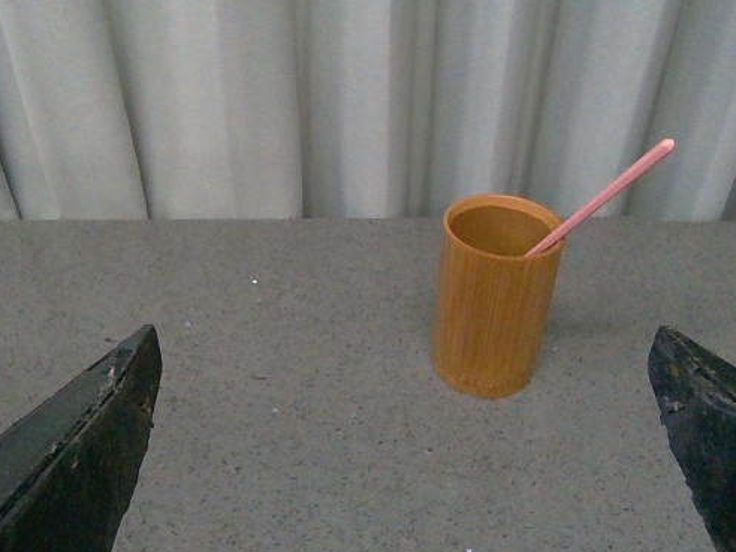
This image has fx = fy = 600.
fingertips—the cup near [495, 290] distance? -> 30.0 cm
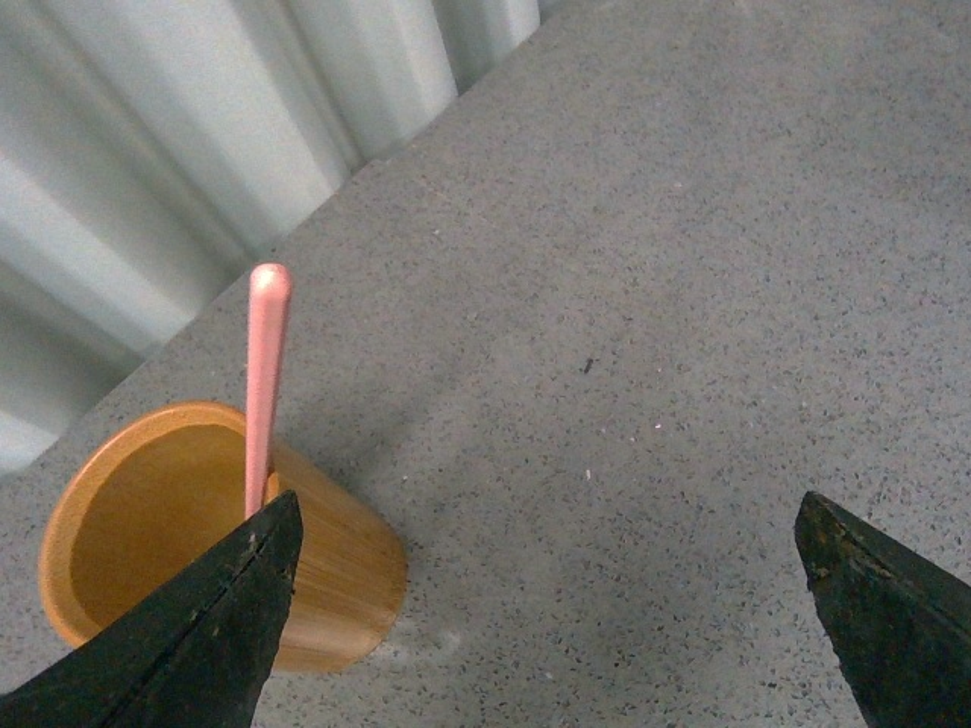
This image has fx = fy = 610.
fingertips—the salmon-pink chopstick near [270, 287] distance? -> 6.6 cm
